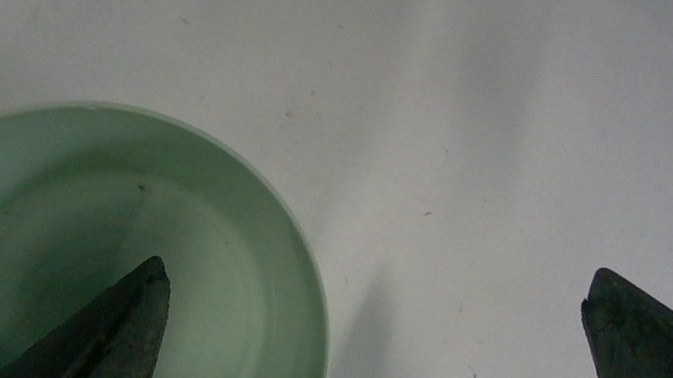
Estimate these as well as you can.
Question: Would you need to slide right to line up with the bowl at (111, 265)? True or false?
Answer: False.

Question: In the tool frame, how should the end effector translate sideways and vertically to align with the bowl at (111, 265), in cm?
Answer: Move the gripper 7.6 cm to the left and 3.1 cm down.

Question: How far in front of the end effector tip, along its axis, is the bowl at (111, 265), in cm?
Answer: About 3.7 cm along the axis.

